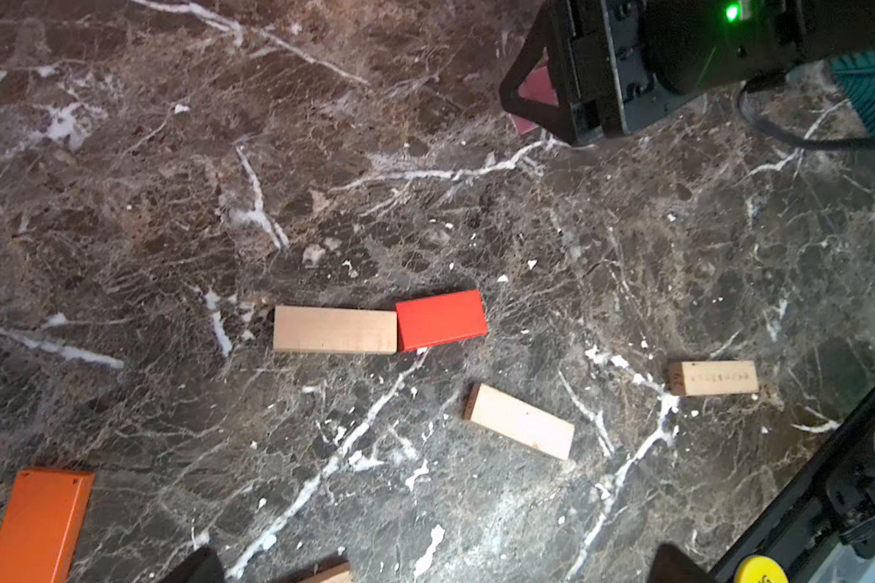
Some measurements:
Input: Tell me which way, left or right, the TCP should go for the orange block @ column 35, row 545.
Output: left
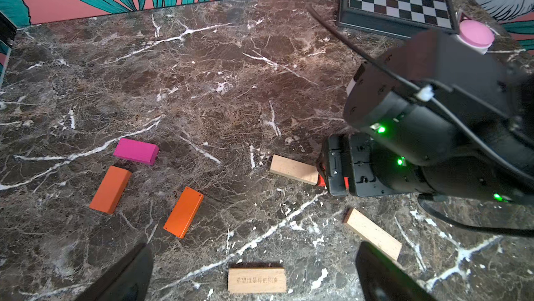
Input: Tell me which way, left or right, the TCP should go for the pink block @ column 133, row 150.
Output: left
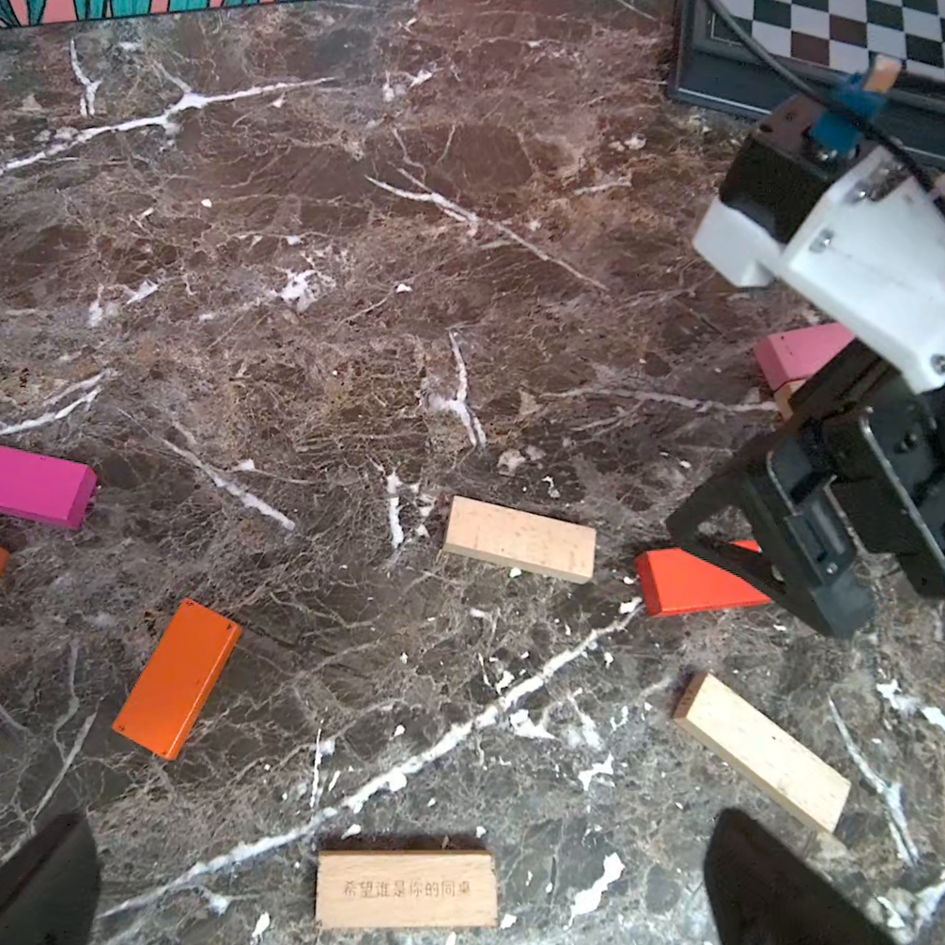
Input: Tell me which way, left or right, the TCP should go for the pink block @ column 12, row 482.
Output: left
